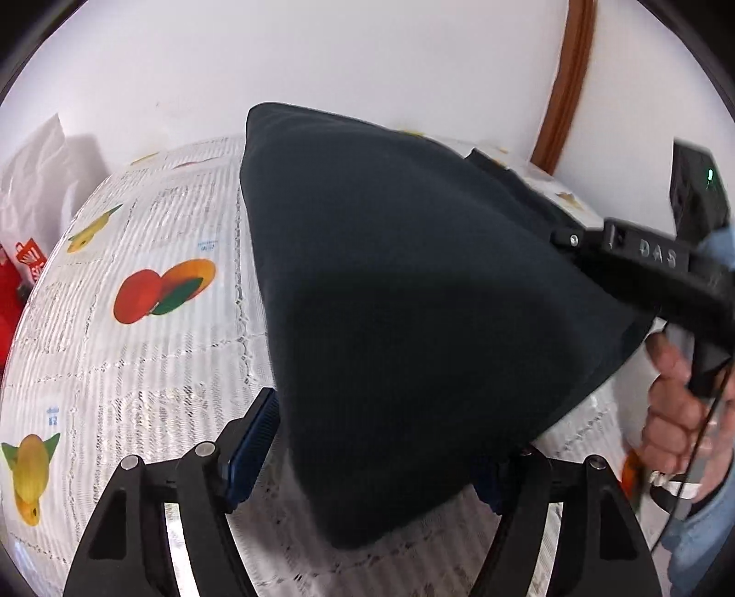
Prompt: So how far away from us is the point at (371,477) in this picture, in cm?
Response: 9.3 centimeters

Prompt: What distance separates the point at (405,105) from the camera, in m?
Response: 0.430 meters

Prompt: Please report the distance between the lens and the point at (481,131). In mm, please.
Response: 510 millimeters

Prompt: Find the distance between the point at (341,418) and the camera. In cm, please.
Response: 9.8 centimeters

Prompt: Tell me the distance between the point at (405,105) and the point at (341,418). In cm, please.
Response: 56.7 centimeters

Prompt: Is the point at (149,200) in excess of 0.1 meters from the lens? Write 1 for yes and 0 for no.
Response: 1

